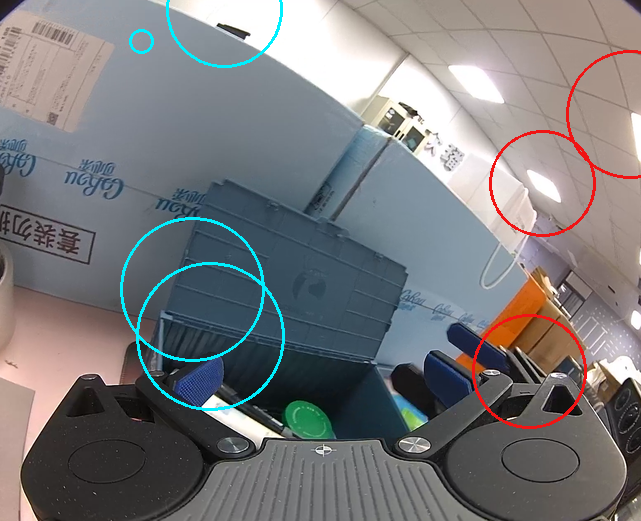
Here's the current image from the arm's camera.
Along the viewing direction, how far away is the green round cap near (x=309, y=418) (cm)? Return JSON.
{"result_cm": 25.1}

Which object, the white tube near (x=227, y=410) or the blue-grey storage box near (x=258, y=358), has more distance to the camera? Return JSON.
{"result": "blue-grey storage box"}

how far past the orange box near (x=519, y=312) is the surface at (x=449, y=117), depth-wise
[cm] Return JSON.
{"result_cm": 326.9}

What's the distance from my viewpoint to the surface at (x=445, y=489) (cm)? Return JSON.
{"result_cm": 4.4}

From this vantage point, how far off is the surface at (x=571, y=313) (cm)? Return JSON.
{"result_cm": 465.5}

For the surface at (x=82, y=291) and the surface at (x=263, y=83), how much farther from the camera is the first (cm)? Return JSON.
{"result_cm": 3.4}

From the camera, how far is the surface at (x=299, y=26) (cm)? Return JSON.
{"result_cm": 290.6}

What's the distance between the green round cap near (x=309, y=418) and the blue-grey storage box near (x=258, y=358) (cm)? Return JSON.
{"result_cm": 7.5}

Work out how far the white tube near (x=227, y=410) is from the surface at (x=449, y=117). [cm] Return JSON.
{"result_cm": 471.9}

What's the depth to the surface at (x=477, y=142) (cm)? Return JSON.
{"result_cm": 421.5}

